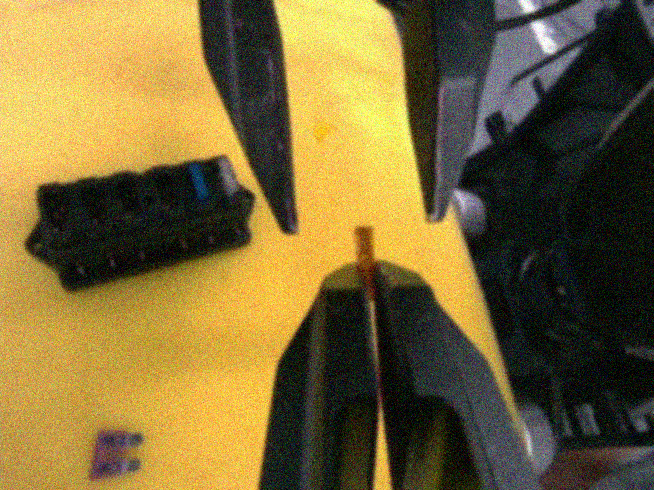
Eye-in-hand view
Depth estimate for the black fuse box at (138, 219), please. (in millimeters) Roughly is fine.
178 mm.
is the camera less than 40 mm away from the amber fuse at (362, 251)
No.
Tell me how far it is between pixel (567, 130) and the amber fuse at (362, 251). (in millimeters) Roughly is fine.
566 mm.
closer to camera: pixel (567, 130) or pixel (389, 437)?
Pixel (389, 437).
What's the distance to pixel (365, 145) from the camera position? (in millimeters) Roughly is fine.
278 mm.
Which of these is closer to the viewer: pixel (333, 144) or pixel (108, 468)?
Pixel (108, 468).
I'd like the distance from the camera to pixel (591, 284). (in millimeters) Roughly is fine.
289 mm.
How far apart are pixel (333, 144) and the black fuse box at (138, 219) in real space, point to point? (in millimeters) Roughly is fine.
140 mm.
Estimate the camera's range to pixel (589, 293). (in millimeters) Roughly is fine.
293 mm.
